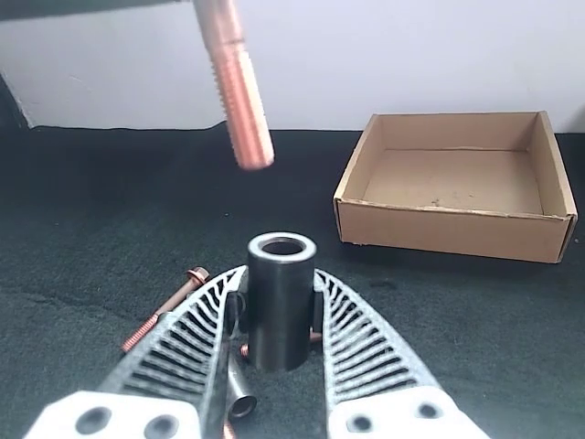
**Question:** How wide do my fingers need to spread to hold the sleeve?
**Answer:** 0.020 metres

**Question:** From end to end, how long is the sleeve?
a) 0.027 metres b) 0.063 metres c) 0.096 metres d) 0.041 metres
**Answer:** d) 0.041 metres

**Question:** Depth reading at the sleeve?
a) 0.117 metres b) 0.064 metres
**Answer:** a) 0.117 metres

